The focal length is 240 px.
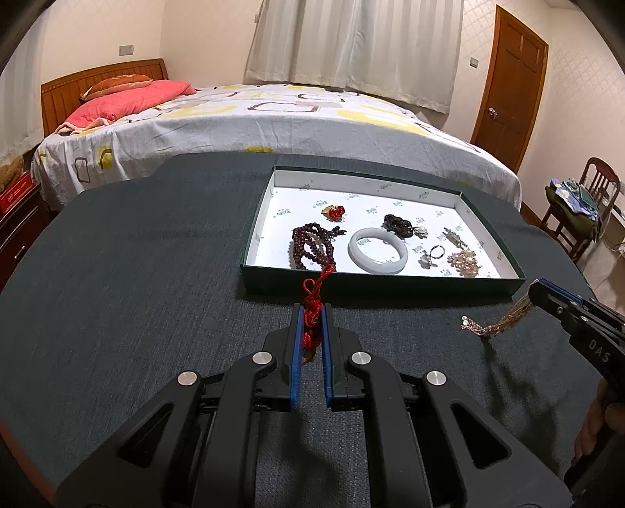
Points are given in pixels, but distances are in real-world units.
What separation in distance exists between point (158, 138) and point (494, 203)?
92.3cm

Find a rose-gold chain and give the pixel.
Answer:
[511, 318]

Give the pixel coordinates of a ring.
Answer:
(431, 255)

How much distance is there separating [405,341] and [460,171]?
0.578m

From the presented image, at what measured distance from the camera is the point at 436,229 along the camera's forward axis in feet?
1.040

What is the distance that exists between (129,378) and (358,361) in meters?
0.178

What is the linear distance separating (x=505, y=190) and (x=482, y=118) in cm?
171.5

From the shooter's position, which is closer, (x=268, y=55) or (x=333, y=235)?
(x=333, y=235)

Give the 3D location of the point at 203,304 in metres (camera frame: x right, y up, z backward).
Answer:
(-0.095, -0.045, -0.192)

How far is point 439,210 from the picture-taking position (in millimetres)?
363

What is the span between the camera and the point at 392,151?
54.1cm

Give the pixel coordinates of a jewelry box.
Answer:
(269, 199)

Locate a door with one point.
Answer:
[508, 82]

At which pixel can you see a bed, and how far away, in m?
(253, 117), 0.520 m

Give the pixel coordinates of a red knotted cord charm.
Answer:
(314,297)

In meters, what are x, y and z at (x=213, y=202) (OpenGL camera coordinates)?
(-0.138, 0.070, -0.310)

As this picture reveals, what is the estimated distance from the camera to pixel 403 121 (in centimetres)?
68.4

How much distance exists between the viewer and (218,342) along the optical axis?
16.9 cm

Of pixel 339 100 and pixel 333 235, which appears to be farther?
pixel 339 100

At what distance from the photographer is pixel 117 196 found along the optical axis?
30.7 centimetres

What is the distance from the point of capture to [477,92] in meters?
1.411

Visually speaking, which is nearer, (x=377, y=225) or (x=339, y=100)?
(x=377, y=225)

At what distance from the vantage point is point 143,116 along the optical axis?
61.8cm
